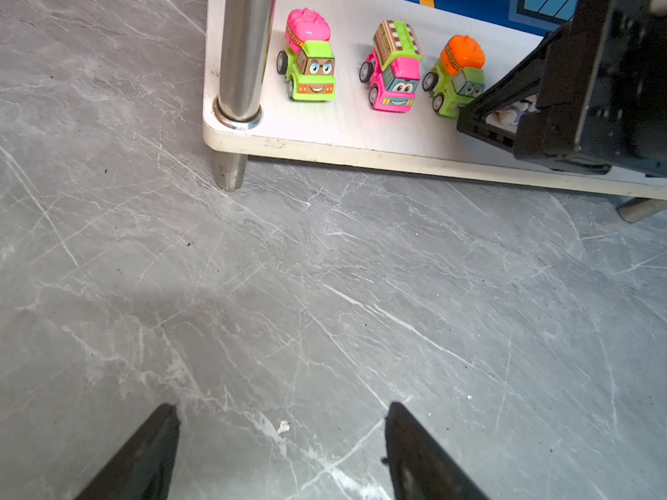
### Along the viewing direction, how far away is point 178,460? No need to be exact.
15 cm

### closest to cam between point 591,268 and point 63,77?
Point 63,77

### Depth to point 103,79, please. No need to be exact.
23 cm

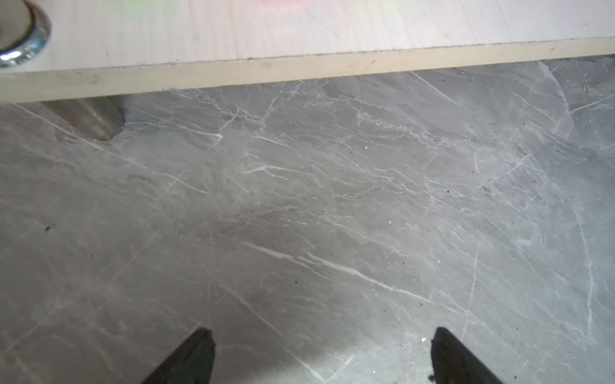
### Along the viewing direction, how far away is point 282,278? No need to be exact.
16 cm

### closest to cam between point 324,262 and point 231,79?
Point 231,79

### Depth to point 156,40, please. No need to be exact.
11 cm

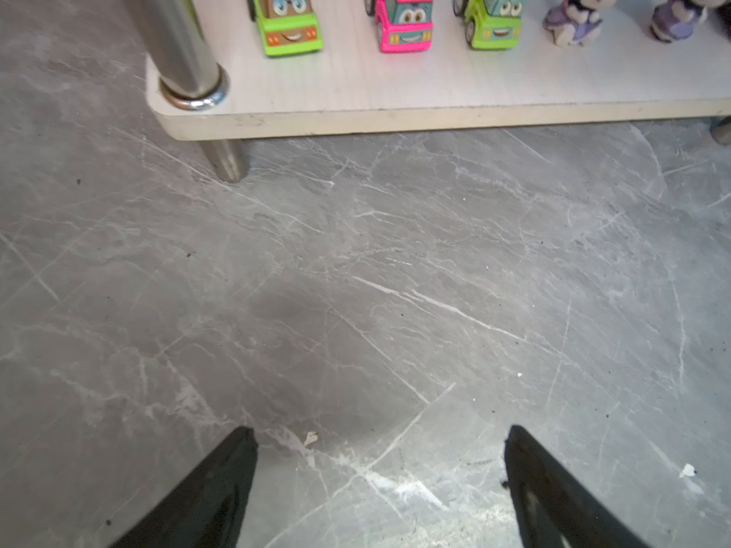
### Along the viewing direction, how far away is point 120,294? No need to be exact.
18 cm

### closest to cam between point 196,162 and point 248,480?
Point 248,480

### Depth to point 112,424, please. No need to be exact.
17 cm

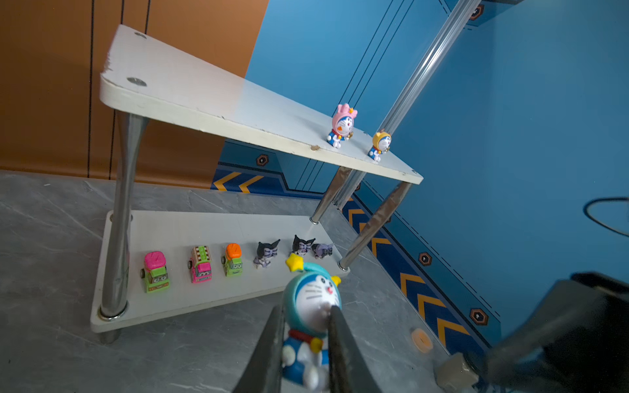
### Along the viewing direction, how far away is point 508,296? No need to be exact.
60 cm

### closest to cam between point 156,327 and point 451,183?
Point 156,327

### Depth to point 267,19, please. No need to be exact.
49 cm

